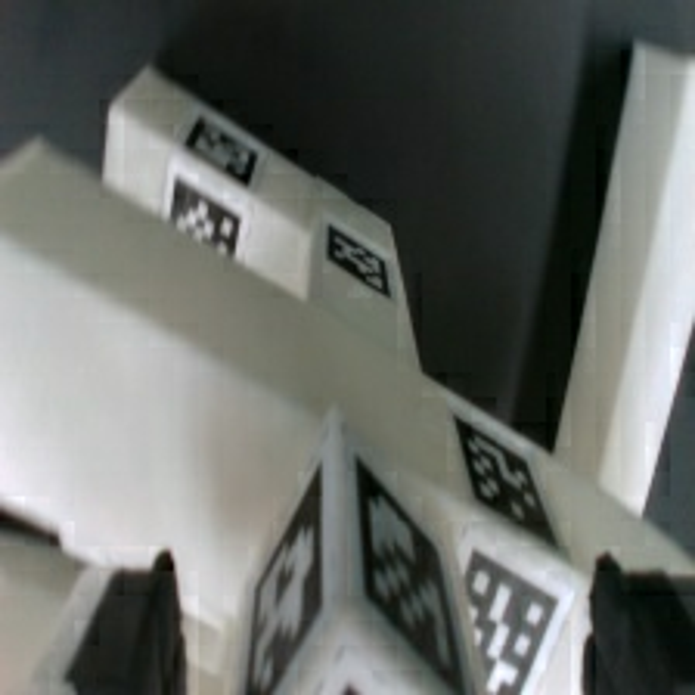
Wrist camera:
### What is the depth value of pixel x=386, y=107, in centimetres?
That's 17.2 cm.

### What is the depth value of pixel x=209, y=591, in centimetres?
That's 9.2 cm.

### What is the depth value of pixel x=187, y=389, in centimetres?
That's 8.3 cm.

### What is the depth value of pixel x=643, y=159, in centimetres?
That's 16.5 cm.

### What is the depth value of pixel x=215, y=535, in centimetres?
That's 8.9 cm.

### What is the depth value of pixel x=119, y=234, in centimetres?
That's 9.1 cm.

